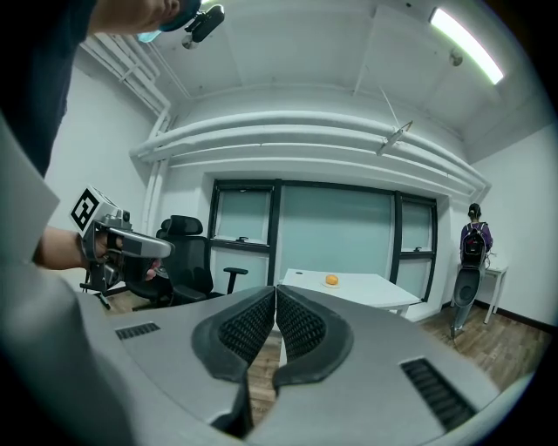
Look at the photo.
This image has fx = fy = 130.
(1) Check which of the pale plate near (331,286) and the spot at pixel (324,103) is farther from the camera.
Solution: the spot at pixel (324,103)
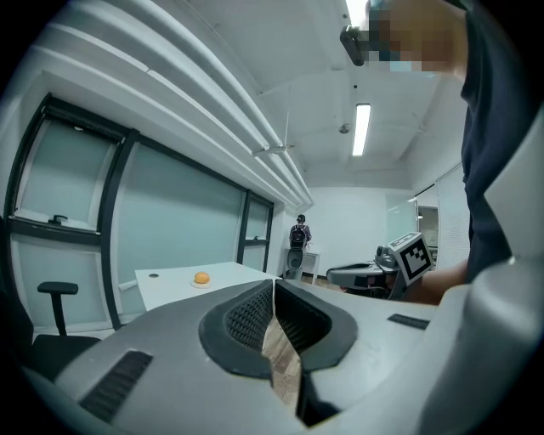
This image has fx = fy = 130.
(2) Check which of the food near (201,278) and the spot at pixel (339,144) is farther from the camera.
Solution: the spot at pixel (339,144)
